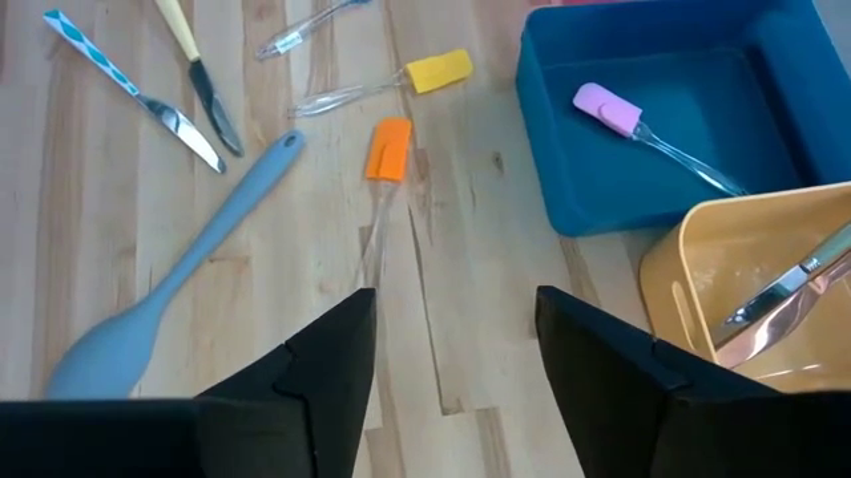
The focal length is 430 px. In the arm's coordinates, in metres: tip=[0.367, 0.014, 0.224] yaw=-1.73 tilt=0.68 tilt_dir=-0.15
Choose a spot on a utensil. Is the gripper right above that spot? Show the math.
Utensil: pixel (599, 101)
Spot straight below the gripper: (438, 357)
Gap right in the image ≈ 0.146 m
Gap up in the image ≈ 0.223 m
Image right, in the arm's axes = (cos(yaw), sin(yaw)) = (cos(-1.73), sin(-1.73)) = (-0.159, -0.987)
Image up, in the arm's axes = (-sin(yaw), cos(yaw)) = (0.987, -0.159)
Move = gap right · image right + gap up · image up = 0.146 · (-0.159, -0.987) + 0.223 · (0.987, -0.159) = (0.197, -0.180) m
Target = tip + move = (0.367, 0.014) + (0.197, -0.180) = (0.564, -0.166) m
Distance to move = √(0.197² + (-0.180)²) = 0.267 m
Lined up (within 0.02 m)? 0.267 ≥ 0.02, so no
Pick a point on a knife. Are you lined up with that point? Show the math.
Knife: pixel (176, 121)
Spot straight below the gripper: (438, 357)
Gap right in the image ≈ -0.226 m
Gap up in the image ≈ 0.195 m
Image right, in the arm's axes = (cos(yaw), sin(yaw)) = (cos(-1.73), sin(-1.73)) = (-0.159, -0.987)
Image up, in the arm's axes = (-sin(yaw), cos(yaw)) = (0.987, -0.159)
Move = gap right · image right + gap up · image up = -0.226 · (-0.159, -0.987) + 0.195 · (0.987, -0.159) = (0.228, 0.192) m
Target = tip + move = (0.367, 0.014) + (0.228, 0.192) = (0.595, 0.206) m
Distance to move = √(0.228² + 0.192²) = 0.298 m
Lined up (within 0.02 m)? 0.298 ≥ 0.02, so no
